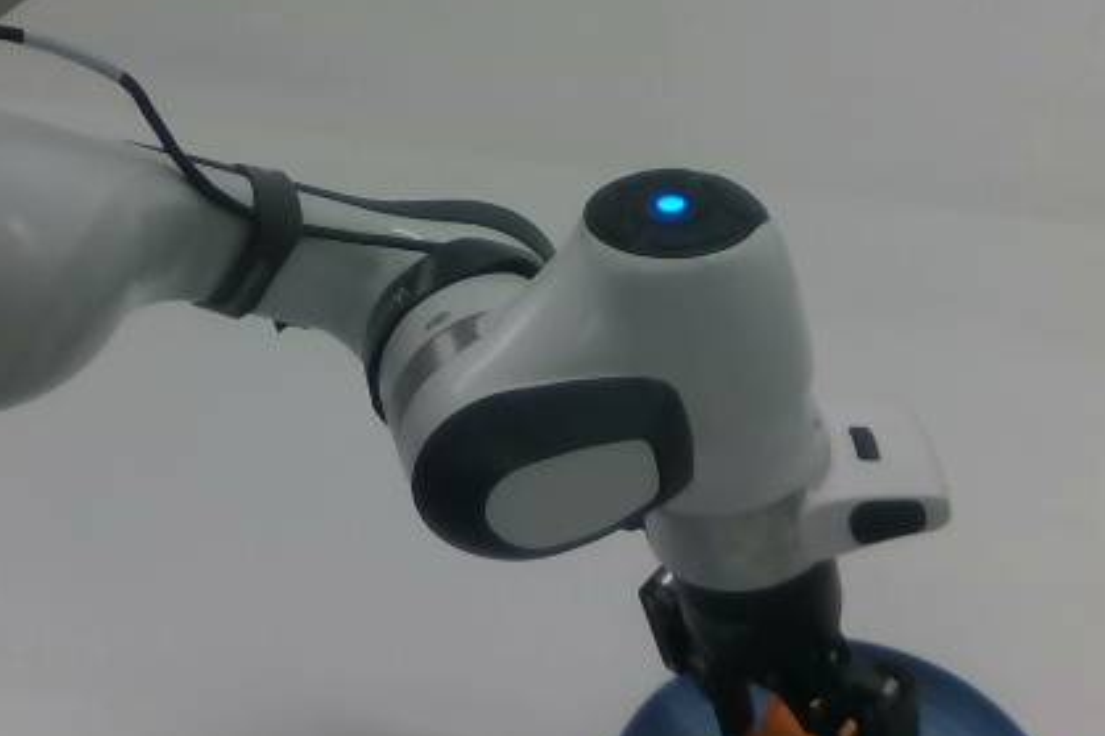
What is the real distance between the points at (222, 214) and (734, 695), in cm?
38.4
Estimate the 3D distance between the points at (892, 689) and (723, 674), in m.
0.091
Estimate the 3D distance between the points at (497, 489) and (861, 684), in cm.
22.7
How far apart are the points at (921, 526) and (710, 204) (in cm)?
18.0
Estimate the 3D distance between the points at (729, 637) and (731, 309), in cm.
18.7
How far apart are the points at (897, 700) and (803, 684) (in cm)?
4.5
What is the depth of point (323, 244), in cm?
68.9
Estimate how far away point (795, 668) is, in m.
0.741
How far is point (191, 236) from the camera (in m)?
0.653
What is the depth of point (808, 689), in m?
0.744
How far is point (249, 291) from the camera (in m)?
0.687
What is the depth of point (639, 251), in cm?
60.6
